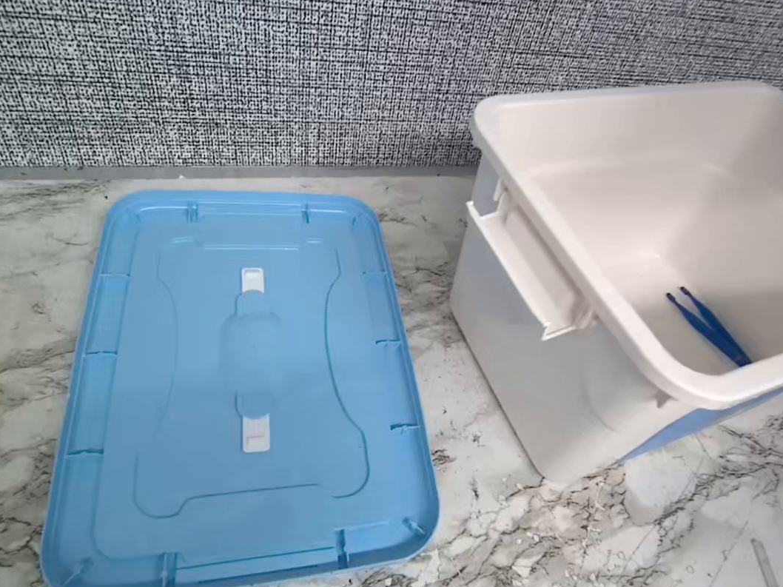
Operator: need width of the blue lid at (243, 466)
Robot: 25.2 centimetres
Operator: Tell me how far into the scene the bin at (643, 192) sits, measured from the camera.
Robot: 46.9 centimetres
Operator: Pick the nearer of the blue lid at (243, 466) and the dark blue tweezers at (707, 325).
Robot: The blue lid
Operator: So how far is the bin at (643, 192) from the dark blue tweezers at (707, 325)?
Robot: 14.4 centimetres
